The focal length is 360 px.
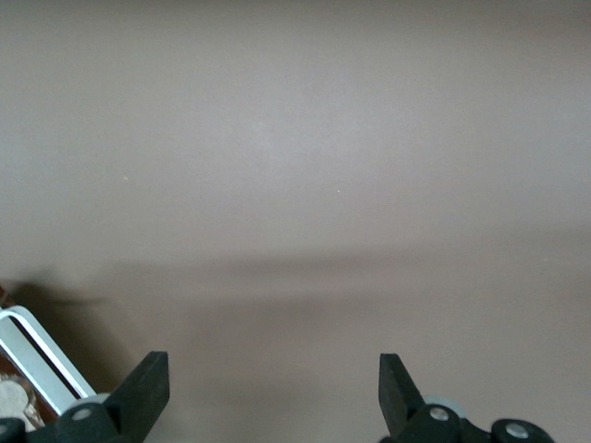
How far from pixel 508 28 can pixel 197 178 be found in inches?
20.02

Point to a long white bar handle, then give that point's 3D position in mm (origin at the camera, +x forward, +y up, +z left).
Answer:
(42, 360), at (422, -159, 304)

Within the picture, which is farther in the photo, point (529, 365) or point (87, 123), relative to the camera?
point (529, 365)

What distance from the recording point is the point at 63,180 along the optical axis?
55.3cm

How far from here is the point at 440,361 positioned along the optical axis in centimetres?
60.0

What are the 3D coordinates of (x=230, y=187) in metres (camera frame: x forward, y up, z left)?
(0.554, 0.060, 0.105)

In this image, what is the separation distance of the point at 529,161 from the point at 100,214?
67.2cm

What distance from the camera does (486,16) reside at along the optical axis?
0.513 meters

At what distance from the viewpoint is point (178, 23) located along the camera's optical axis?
51.6 cm

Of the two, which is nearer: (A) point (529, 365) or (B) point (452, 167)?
(B) point (452, 167)

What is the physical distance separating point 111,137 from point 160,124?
0.078 meters

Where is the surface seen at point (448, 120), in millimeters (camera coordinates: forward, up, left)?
(537, 160, -226)

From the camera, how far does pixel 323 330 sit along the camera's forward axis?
59.2 cm

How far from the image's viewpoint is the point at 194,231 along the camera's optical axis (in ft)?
1.855

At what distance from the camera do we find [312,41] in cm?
51.9

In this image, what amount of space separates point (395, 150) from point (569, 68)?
276 millimetres

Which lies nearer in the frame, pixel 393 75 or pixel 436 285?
pixel 393 75

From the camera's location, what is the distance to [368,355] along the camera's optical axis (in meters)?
0.599
